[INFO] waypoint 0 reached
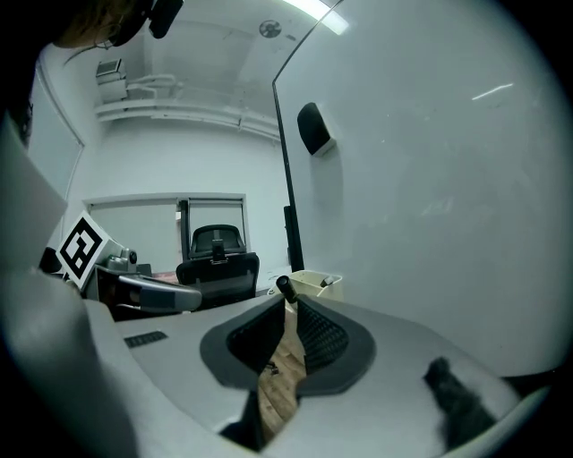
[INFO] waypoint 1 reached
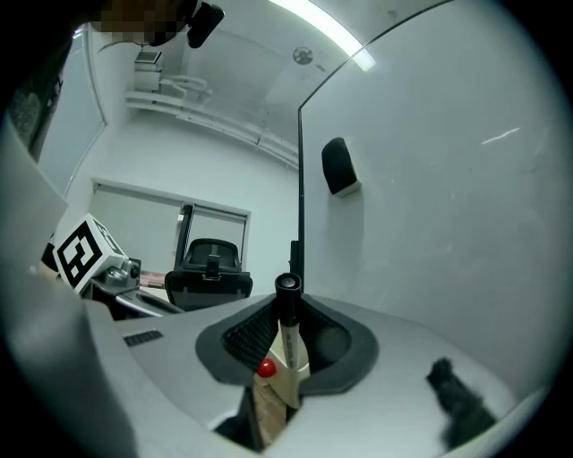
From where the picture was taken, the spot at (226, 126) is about 150.4 cm away.
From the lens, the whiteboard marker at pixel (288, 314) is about 9.3 cm away.
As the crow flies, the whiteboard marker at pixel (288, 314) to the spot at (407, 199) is 18.9 cm.
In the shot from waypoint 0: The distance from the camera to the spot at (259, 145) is 199.3 cm.
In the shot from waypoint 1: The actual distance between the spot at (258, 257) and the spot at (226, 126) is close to 188.4 cm.
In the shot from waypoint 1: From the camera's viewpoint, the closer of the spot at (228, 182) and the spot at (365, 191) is the spot at (365, 191).
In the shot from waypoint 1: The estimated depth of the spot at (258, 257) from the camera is 178.2 cm.
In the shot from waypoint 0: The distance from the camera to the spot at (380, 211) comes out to 16.0 cm.
